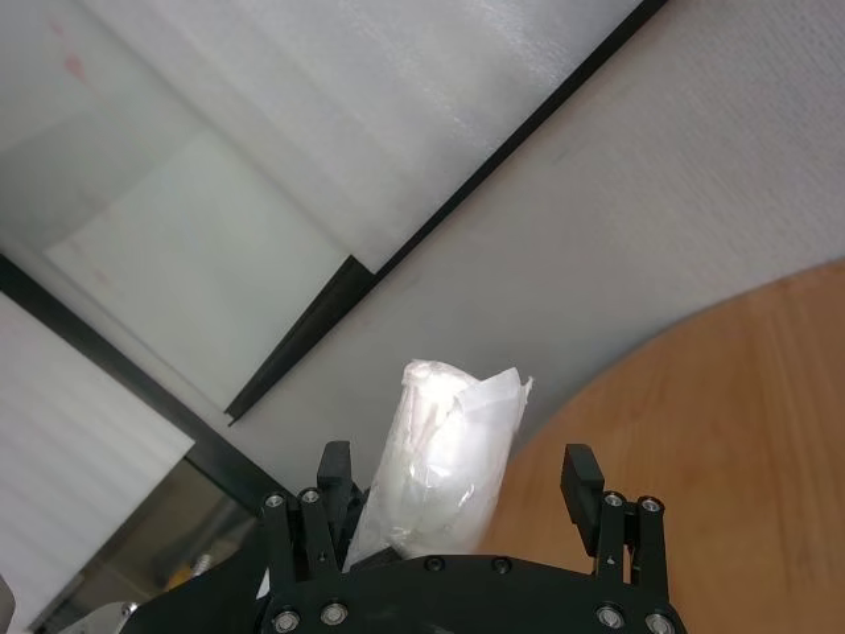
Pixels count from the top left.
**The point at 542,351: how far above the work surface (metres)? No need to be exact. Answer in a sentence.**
Its height is 0.02 m.

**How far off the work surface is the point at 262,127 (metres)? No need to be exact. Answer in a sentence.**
It's 0.47 m up.

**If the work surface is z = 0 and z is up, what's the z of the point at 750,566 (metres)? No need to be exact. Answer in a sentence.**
Its height is 0.00 m.

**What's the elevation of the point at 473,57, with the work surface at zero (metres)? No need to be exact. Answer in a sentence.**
Its height is 0.32 m.

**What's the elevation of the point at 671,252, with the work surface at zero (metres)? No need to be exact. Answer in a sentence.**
Its height is 0.07 m.

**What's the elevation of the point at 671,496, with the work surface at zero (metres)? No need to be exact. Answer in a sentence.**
It's 0.00 m up.

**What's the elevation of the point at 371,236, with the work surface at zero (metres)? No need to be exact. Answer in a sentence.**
It's 0.28 m up.

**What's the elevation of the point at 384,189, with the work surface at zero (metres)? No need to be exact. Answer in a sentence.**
It's 0.31 m up.

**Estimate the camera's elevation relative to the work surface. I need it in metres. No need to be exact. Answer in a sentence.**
It's 0.27 m up.

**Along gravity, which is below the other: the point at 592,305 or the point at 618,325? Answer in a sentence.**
The point at 618,325 is lower.

